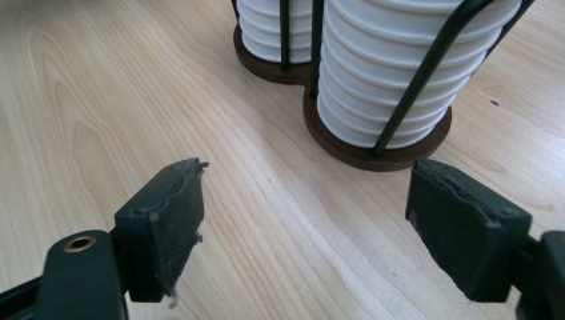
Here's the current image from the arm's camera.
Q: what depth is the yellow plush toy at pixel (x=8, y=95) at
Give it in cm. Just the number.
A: no yellow plush toy in this image
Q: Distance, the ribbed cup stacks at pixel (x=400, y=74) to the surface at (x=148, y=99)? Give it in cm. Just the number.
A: 19.9
